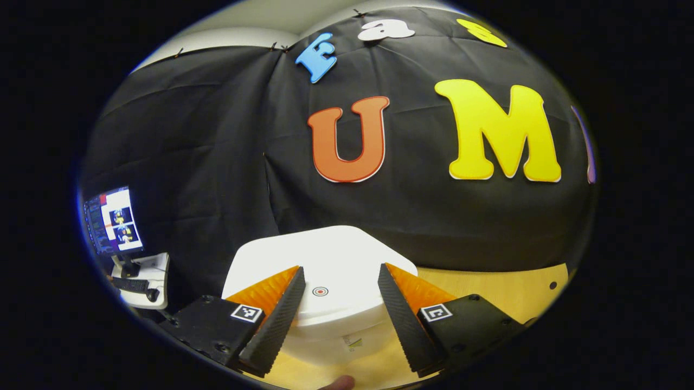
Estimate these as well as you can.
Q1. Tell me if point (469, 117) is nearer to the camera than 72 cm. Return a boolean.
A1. true

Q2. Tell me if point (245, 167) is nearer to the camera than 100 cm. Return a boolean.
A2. true

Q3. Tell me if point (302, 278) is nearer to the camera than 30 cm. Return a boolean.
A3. true

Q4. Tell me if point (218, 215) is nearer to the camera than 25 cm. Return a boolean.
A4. false

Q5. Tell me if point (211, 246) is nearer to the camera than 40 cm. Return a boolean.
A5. false

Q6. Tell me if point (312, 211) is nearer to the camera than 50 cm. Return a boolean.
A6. false

